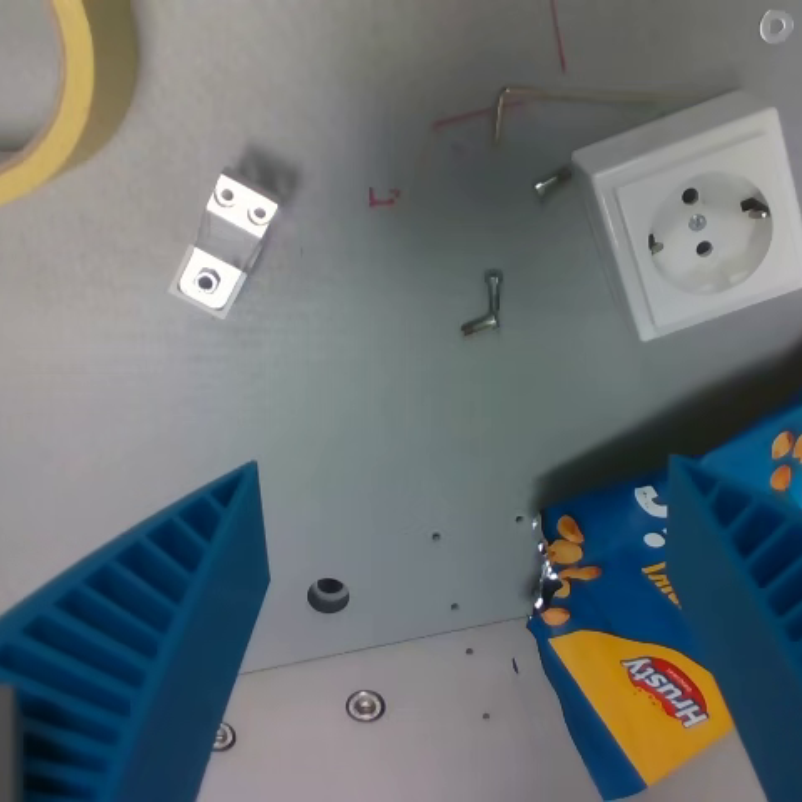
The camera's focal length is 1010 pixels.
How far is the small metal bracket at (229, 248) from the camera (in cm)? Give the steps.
True size ≈ 2.1 cm
Opposite edges: (198, 234), (256, 260)
Size in pixels = √((256 - 198)² + (260 - 234)²) = 64 px
Distance = focal length × true size / size in pixels = 1010 × 2.1 / 64 = 33.1 cm
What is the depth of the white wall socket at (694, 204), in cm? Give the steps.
True size ≈ 7.1 cm
Opposite edges: (665, 117), (731, 310)
Size in pixels = √((731 - 665)² + (310 - 117)²) = 204 px
Distance = focal length × true size / size in pixels = 1010 × 7.1 / 204 = 35.2 cm
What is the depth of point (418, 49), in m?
0.347
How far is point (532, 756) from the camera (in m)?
0.477
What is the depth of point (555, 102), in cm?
35.6
